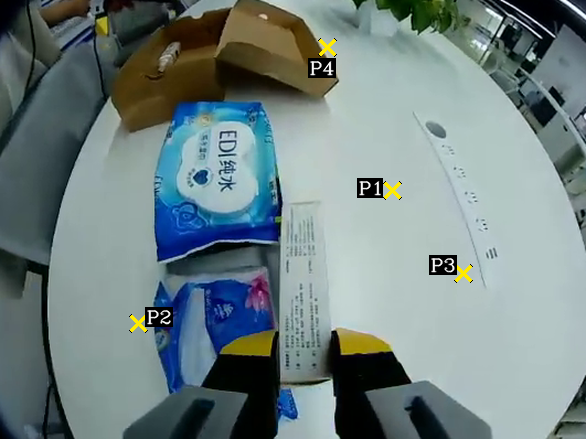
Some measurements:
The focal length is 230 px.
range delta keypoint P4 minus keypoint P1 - 6.0 inches
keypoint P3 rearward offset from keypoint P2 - 1.4 inches
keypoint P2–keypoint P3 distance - 13.8 inches
